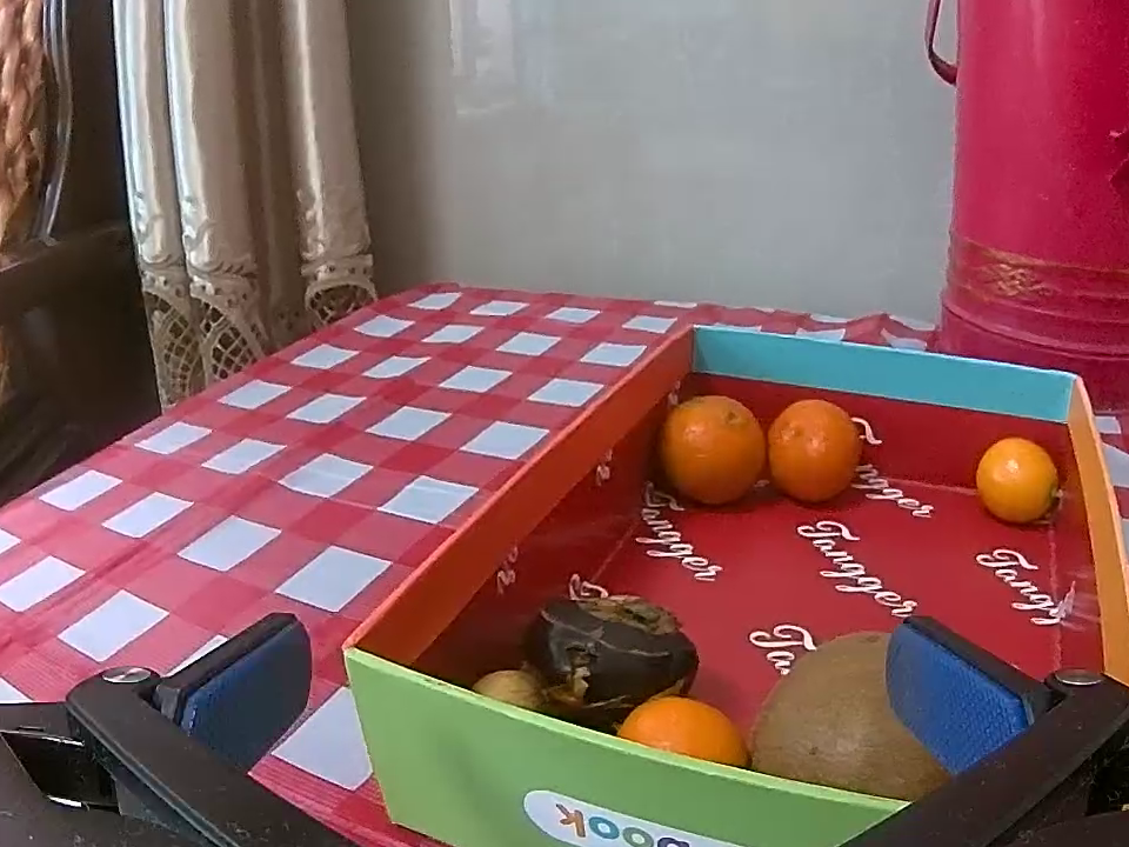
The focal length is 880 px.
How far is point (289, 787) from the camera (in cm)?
21.0
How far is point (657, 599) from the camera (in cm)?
28.8
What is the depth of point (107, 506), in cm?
35.2
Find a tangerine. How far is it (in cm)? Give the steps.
Position in the image: (709, 433)
Edges: (712, 395), (712, 505)
Span in the image = 505 - 395 = 110 px
True span: about 4.2 cm
Depth = focal length * true span / span in the image = 880 * 4.2 / 110 = 33.6 cm
